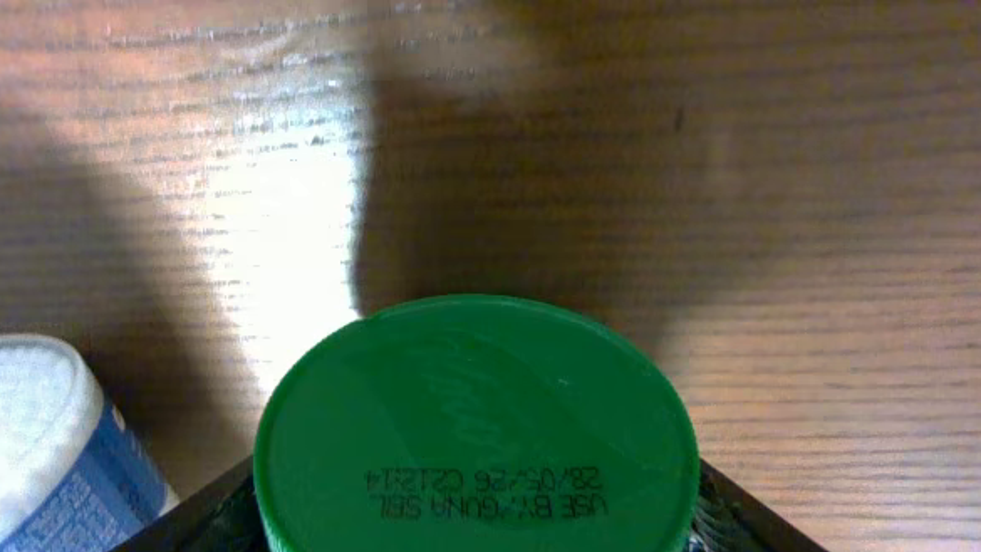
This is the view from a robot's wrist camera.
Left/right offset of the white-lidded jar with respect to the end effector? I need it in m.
That's 0.074 m to the left.
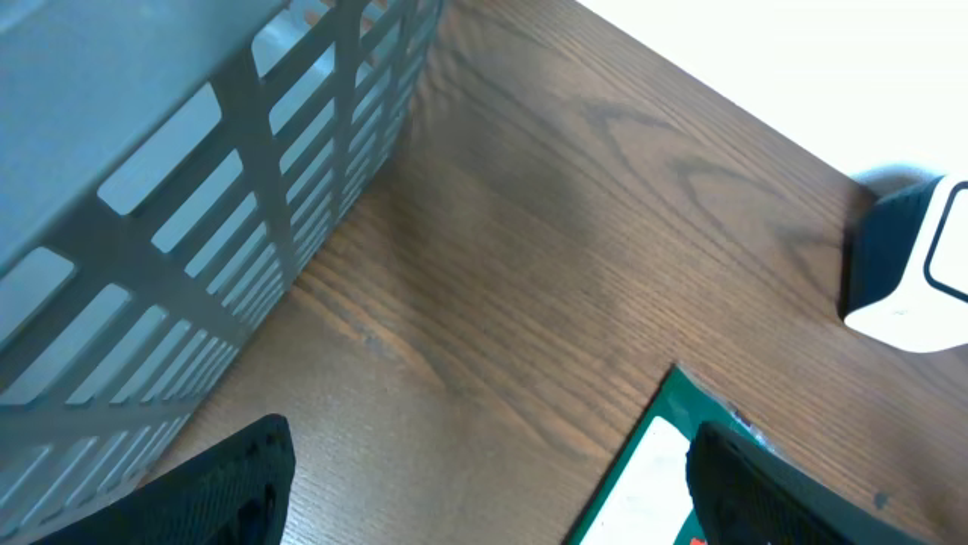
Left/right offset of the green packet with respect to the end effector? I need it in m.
That's 0.101 m to the right.
